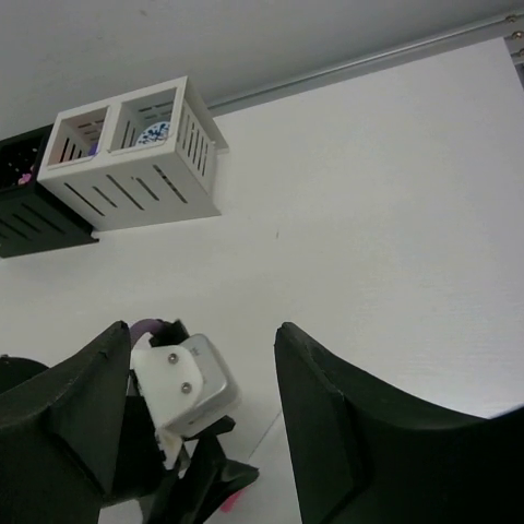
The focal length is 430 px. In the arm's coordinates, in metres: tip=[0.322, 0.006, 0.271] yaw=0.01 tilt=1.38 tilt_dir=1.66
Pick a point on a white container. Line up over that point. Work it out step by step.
White container: pixel (131, 185)
Spot straight below the gripper: (340, 434)
Offset right in the image: about -0.179 m
Offset up in the image: about 0.274 m
Image right, in the arm's axes = (cos(yaw), sin(yaw)) = (cos(0.01), sin(0.01)) = (1.000, 0.010)
Image up, in the arm's axes = (-sin(yaw), cos(yaw)) = (-0.010, 1.000)
Move = offset right * image right + offset up * image up = -0.179 * (1.000, 0.010) + 0.274 * (-0.010, 1.000) = (-0.182, 0.272) m
Goal = tip + move = (0.322, 0.006) + (-0.182, 0.272) = (0.140, 0.278) m
Distance to move = sqrt((-0.182)^2 + 0.272^2) = 0.327 m
Already lined up (within 0.02 m)? 0.327 >= 0.02, so no
